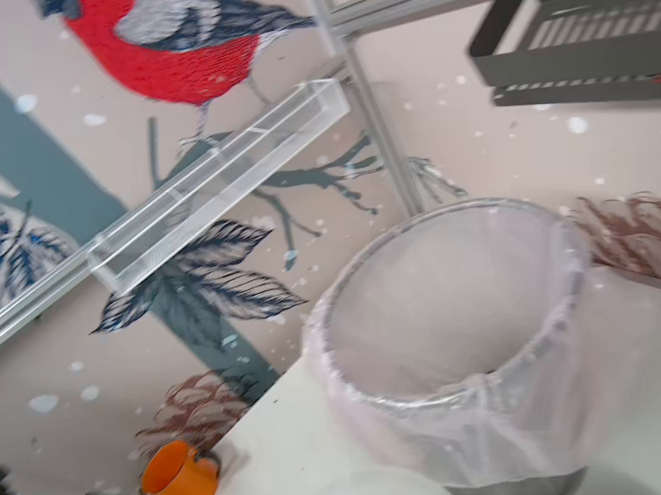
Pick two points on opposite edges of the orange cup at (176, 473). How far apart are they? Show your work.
Actual size ≈ 11.5 cm
Edge pixels: (149, 462), (215, 490)
Apparent size = √((215 - 149)² + (490 - 462)²) = 72 px
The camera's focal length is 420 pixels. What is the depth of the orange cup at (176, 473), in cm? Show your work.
Depth = focal length × actual size / apparent size = 420 × 11.5 / 72 = 67.1 cm
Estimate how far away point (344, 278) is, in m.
0.448
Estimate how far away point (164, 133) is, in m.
0.656
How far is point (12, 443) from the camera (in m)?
0.655
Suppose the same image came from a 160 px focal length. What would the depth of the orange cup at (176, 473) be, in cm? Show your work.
Depth = focal length × actual size / apparent size = 160 × 11.5 / 72 = 25.6 cm
